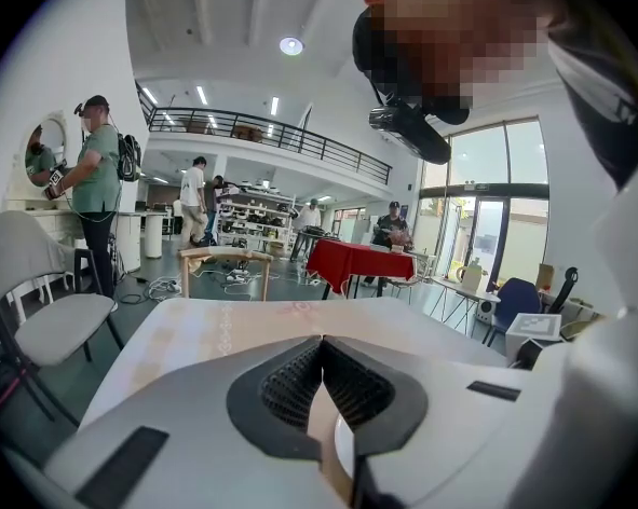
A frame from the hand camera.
Query: For this image, is the point at (353, 175) less than 10 meters away from the camera? True or false?
Result: True.
Query: Checking: how far is the point at (238, 236) from my camera right now?
Result: About 4.40 meters.
Query: what depth is the point at (180, 306) at
Result: About 0.25 meters.
Query: Work out how far the point at (339, 172) is from the camera's viewpoint.
Result: About 4.51 meters.
Query: the depth at the point at (283, 173)?
Result: About 4.50 meters.
Query: At what distance from the camera does the point at (229, 119) appear?
Result: About 3.41 meters.
Query: Work out how far the point at (455, 146) is from the camera's viewpoint.
Result: About 3.35 meters.
